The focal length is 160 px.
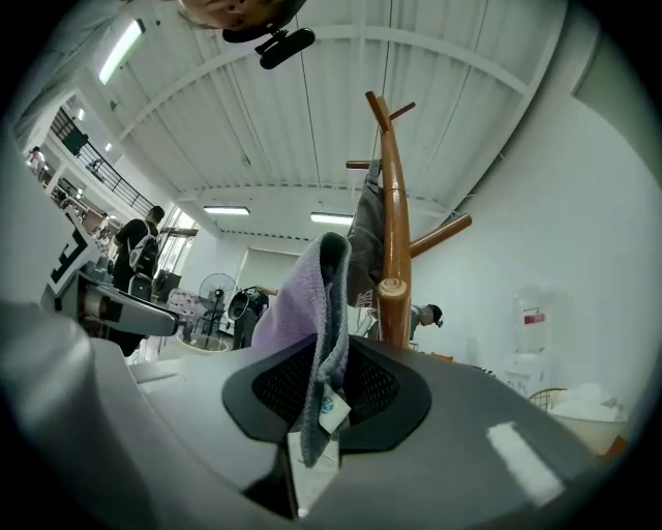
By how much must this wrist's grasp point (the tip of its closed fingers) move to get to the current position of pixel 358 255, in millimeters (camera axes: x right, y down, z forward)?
(36, -58, 63)

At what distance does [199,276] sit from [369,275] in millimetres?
5428

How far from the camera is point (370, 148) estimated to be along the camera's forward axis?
154.2 centimetres

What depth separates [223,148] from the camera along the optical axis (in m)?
1.68

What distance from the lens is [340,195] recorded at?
2200mm

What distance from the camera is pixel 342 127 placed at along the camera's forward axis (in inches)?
53.83

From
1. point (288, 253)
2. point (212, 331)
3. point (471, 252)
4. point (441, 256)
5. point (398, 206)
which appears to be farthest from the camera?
point (288, 253)

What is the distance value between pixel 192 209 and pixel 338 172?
3.68 m

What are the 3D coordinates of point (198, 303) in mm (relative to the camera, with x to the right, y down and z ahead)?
(-3242, 1064, 3036)

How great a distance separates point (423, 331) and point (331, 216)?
8.205ft

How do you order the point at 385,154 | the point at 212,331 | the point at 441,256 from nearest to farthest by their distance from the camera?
the point at 385,154, the point at 441,256, the point at 212,331

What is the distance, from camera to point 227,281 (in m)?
2.97

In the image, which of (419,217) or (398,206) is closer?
(398,206)

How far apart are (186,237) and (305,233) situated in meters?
4.54

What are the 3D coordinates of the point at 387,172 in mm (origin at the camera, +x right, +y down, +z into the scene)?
(85, -134, 215)

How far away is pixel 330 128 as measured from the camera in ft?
4.58

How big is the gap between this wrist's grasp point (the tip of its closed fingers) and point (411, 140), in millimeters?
2005

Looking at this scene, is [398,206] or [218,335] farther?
[218,335]

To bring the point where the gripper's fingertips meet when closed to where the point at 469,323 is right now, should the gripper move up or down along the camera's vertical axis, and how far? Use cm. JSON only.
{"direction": "down", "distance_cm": 68.6}

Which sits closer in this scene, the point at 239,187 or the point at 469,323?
the point at 469,323

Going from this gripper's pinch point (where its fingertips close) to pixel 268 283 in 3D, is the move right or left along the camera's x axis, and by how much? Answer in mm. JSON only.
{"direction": "left", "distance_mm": 1670}

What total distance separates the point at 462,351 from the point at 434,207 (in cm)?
195.7

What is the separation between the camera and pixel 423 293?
2.66 m

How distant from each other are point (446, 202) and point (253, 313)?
11.248 feet

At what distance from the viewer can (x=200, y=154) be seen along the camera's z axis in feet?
5.69

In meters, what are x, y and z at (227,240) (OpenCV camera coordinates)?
(-3.188, -0.583, 4.221)

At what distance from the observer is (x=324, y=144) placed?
1.58 metres
